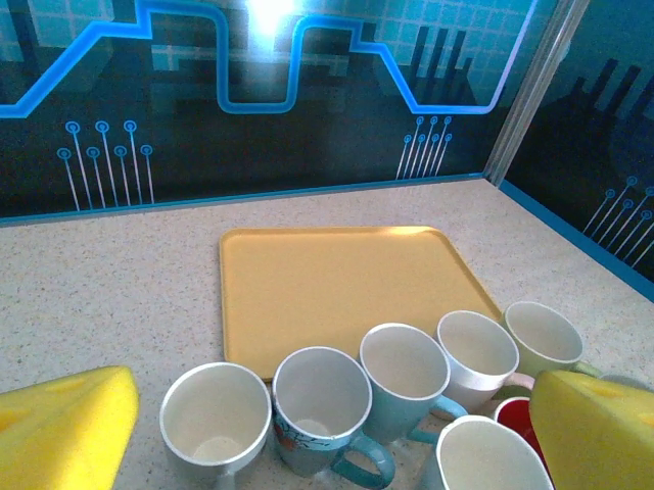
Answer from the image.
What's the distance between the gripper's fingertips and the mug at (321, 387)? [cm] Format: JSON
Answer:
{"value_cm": 29.3}
